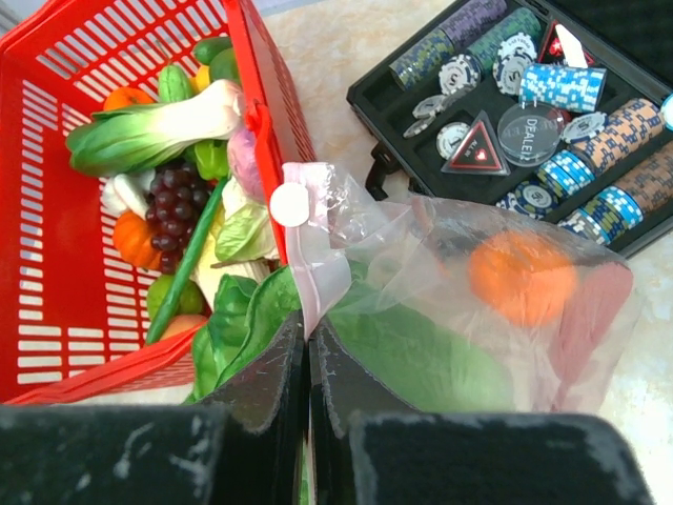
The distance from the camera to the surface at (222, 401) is 3.1 inches.
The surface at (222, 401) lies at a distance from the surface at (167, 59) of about 24.1 inches.
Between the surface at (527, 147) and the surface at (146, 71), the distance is 18.9 inches.
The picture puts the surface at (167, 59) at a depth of 23.0 inches.
